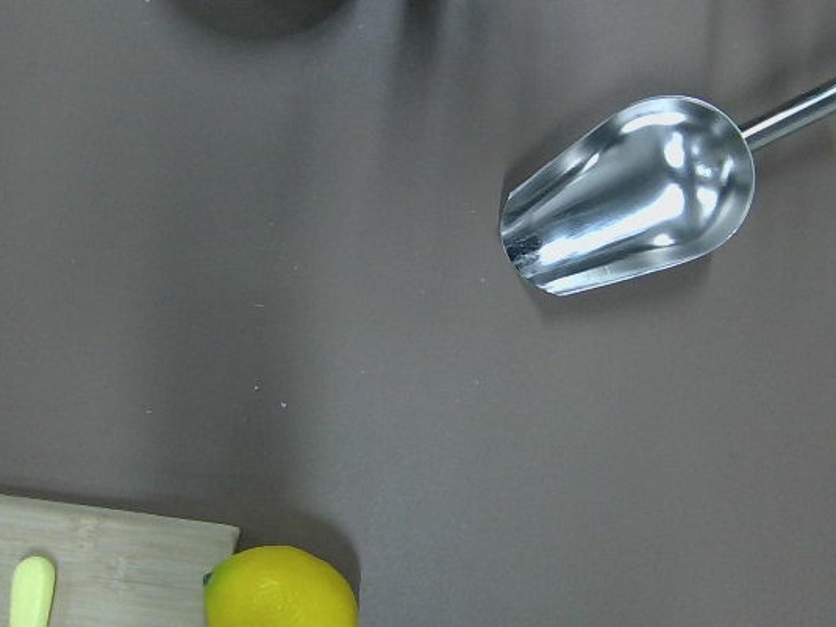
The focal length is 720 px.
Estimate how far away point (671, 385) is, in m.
0.451
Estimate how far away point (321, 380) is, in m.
0.437
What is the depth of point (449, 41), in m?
0.457
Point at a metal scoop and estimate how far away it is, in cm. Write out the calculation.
Location: (652, 189)
Edges: (676, 95), (724, 241)
Apparent size = √((724 - 676)² + (241 - 95)²) = 154 px
Actual size ≈ 8.9 cm
Distance from the camera = focal length · actual size / apparent size = 720 · 8.9 / 154 = 41.6 cm
